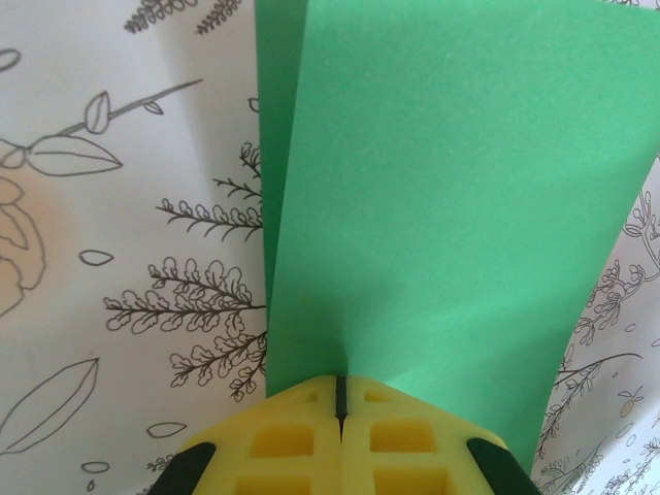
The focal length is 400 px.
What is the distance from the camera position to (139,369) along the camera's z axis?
0.07 m

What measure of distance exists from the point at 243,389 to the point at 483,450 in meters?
0.05

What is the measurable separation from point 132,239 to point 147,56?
0.03 m

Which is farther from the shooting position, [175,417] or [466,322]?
[466,322]

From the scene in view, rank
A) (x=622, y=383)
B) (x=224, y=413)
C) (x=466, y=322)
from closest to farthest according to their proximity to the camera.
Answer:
1. (x=224, y=413)
2. (x=466, y=322)
3. (x=622, y=383)

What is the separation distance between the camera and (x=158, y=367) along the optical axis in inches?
2.95

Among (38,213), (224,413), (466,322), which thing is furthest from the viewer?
(466,322)

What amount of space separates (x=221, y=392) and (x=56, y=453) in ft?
0.10

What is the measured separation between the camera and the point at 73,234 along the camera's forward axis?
6.3cm

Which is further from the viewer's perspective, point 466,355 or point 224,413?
point 466,355

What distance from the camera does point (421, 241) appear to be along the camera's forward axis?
0.09 metres

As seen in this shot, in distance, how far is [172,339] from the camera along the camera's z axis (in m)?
0.07

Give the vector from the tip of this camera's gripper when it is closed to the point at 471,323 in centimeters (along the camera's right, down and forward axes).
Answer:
(3.4, -1.5, 1.1)

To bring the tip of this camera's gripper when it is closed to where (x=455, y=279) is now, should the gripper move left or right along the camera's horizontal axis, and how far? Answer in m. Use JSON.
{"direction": "right", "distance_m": 0.028}

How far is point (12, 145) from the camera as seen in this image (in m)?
0.06

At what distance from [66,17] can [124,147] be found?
0.062 ft

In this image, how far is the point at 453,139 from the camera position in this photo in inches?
3.27

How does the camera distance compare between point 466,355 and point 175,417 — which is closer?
point 175,417

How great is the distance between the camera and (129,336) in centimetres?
7.1

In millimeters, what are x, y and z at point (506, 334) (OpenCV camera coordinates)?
(49, 25, 113)

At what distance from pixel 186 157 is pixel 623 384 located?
18.5 cm

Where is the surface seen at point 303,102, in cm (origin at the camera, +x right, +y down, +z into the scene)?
(-0.5, -2.6, 7.1)

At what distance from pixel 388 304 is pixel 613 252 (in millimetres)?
93

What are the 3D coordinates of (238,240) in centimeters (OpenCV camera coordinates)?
(-1.8, -0.1, 7.6)

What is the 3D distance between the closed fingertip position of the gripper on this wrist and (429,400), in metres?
0.03

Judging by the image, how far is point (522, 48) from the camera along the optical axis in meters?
0.08

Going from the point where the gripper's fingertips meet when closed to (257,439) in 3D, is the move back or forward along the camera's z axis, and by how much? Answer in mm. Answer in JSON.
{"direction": "back", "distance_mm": 24}
